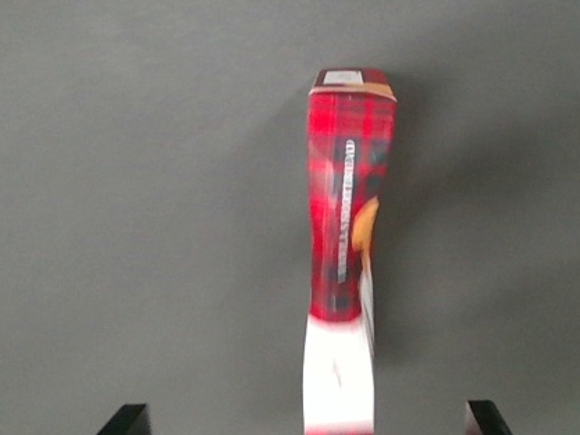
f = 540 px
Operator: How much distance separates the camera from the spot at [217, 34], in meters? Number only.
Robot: 0.342
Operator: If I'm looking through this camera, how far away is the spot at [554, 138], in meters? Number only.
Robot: 0.350
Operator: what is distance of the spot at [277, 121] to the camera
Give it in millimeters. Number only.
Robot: 358
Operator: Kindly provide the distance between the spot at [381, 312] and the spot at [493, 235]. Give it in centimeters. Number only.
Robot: 10.0
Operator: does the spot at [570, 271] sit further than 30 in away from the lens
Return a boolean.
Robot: False
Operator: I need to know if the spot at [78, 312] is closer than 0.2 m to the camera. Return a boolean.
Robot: False
